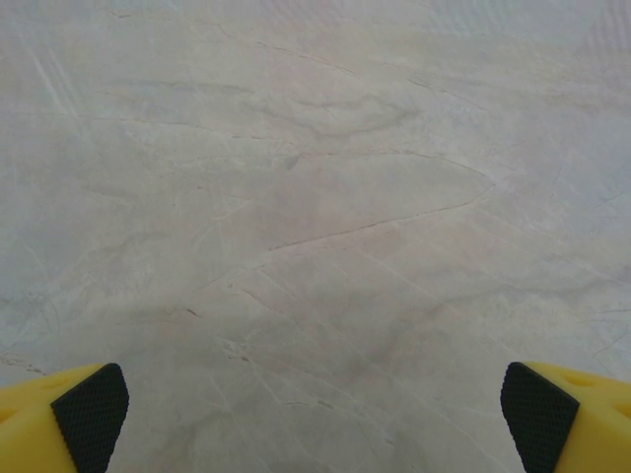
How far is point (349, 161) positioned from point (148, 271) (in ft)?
0.354

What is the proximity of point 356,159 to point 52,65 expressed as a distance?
0.189 metres

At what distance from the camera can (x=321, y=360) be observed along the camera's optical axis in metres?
0.140

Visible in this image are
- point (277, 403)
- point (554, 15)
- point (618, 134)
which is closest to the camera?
point (277, 403)

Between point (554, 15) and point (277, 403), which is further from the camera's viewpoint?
point (554, 15)

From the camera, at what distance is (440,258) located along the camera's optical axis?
0.167m

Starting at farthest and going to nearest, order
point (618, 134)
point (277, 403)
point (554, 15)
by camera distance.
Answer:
point (554, 15) → point (618, 134) → point (277, 403)

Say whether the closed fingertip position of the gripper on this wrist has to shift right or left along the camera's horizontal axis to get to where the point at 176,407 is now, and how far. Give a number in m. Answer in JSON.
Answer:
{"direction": "left", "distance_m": 0.045}

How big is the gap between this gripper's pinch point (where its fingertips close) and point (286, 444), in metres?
0.046

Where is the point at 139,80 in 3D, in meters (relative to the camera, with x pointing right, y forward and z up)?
(-0.099, 0.223, 0.092)

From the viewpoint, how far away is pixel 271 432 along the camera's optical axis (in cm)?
12.6

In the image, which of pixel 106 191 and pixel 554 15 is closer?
pixel 106 191

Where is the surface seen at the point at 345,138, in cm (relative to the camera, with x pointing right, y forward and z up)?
(1.9, 20.5, 5.3)

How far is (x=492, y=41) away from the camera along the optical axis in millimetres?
269

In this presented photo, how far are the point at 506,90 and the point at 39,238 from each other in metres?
0.264

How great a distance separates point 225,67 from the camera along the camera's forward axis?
234 mm

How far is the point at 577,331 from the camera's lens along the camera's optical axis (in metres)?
0.152

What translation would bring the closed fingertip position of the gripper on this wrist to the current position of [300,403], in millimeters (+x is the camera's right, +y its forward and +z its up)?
(-4, 39, -21)

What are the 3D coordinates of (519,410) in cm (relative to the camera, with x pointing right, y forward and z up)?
(4.7, 8.6, -3.9)

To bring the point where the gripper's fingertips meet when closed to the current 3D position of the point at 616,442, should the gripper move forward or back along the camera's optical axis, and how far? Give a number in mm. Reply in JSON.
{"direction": "back", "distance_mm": 33}

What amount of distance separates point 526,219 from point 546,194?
2.2 centimetres

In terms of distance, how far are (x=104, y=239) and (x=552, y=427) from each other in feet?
0.540

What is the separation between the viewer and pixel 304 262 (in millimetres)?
162

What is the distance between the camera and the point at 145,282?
153mm

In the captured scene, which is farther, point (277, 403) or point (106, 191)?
point (106, 191)

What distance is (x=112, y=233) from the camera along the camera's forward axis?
0.165m

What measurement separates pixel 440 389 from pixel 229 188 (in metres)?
0.122
